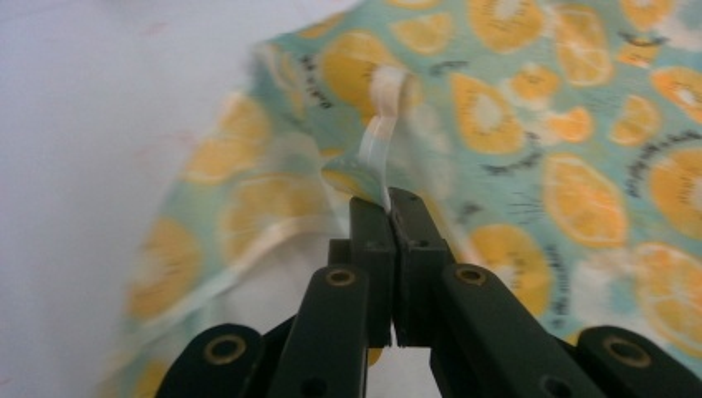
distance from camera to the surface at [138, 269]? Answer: 5.9 in
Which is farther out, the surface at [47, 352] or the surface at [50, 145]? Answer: The surface at [50, 145]
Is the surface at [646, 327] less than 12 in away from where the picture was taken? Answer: Yes
